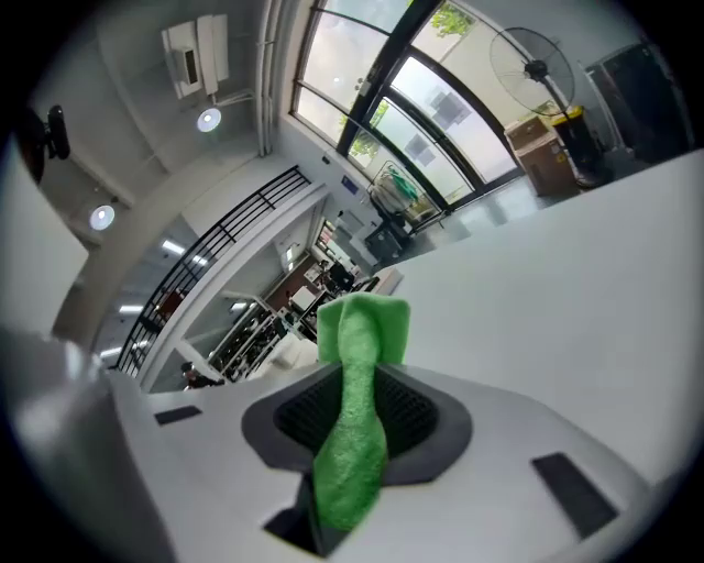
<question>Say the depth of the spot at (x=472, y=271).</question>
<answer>30.9 centimetres.</answer>
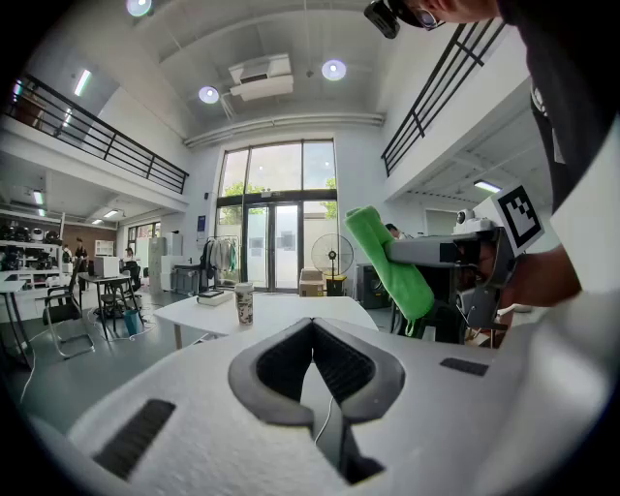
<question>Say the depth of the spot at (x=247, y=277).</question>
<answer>386.7 centimetres.</answer>
